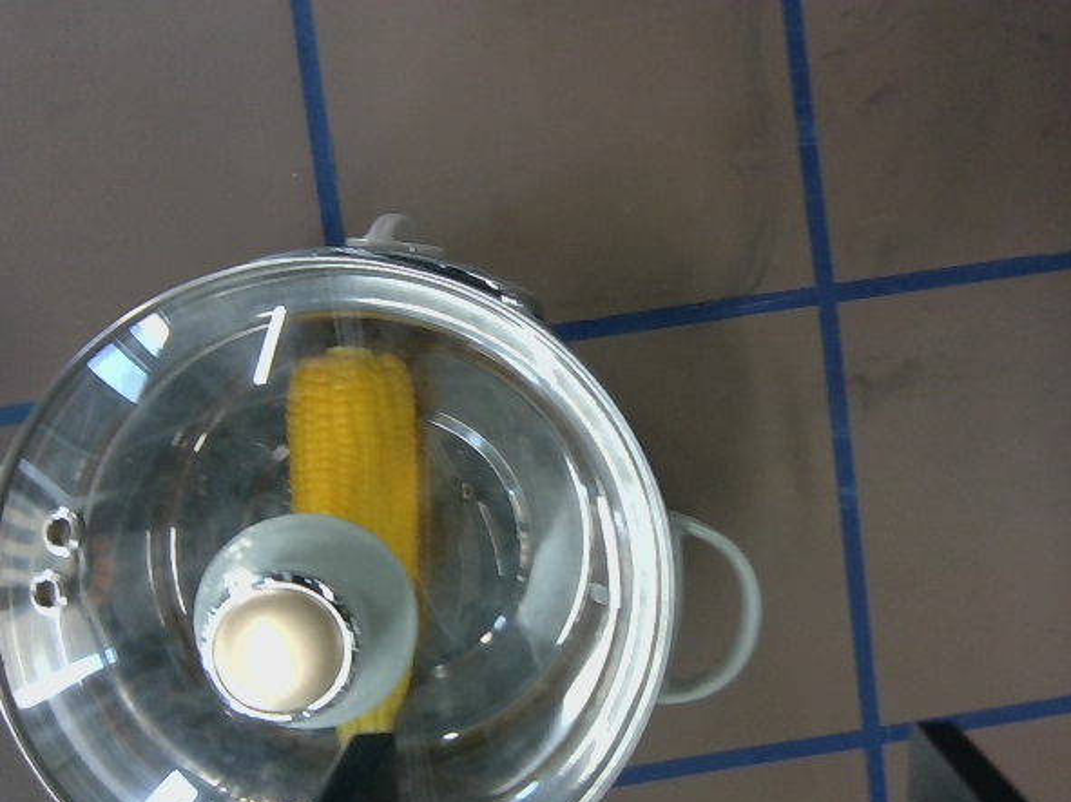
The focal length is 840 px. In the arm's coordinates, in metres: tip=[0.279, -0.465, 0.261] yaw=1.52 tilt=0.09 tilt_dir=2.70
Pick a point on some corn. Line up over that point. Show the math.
Corn: at (352, 429)
Spot straight below the gripper: (601, 578)
Gap right in the picture ≈ -0.094 m
Gap up in the picture ≈ 0.060 m
Picture right, in the arm's axes = (cos(yaw), sin(yaw)) = (cos(1.52), sin(1.52)) = (0.051, 0.999)
Picture up, in the arm's axes = (-sin(yaw), cos(yaw)) = (-0.999, 0.051)
Move = gap right × picture right + gap up × picture up = -0.094 × (0.051, 0.999) + 0.060 × (-0.999, 0.051) = (-0.065, -0.091) m
Goal = tip + move = (0.279, -0.465) + (-0.065, -0.091) = (0.214, -0.556) m
Length of the move = √((-0.065)² + (-0.091)²) = 0.112 m
Lined up to begin with (within 0.02 m)? 0.112 ≥ 0.02, so no
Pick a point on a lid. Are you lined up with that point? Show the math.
Lid: at (183, 435)
Spot straight below the gripper: (601, 578)
Gap right in the picture ≈ -0.154 m
Gap up in the picture ≈ 0.059 m
Picture right, in the arm's axes = (cos(yaw), sin(yaw)) = (cos(1.52), sin(1.52)) = (0.051, 0.999)
Picture up, in the arm's axes = (-sin(yaw), cos(yaw)) = (-0.999, 0.051)
Move = gap right × picture right + gap up × picture up = -0.154 × (0.051, 0.999) + 0.059 × (-0.999, 0.051) = (-0.067, -0.151) m
Goal = tip + move = (0.279, -0.465) + (-0.067, -0.151) = (0.212, -0.616) m
Length of the move = √((-0.067)² + (-0.151)²) = 0.165 m
Lined up (within 0.02 m)? 0.165 ≥ 0.02, so no
